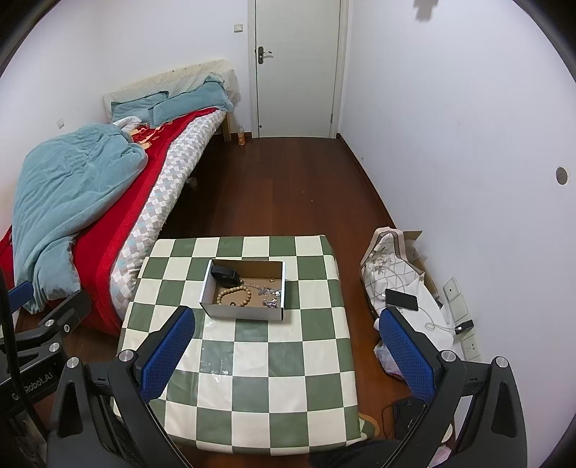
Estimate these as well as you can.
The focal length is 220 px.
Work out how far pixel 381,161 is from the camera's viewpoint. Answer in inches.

~54.0 inches.

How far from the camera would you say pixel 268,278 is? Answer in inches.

~22.6 inches.

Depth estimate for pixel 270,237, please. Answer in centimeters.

~67.2 centimeters.

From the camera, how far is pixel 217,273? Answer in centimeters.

~51.1 centimeters.

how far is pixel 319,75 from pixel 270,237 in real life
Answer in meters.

~2.017 meters.

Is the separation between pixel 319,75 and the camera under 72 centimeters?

No.

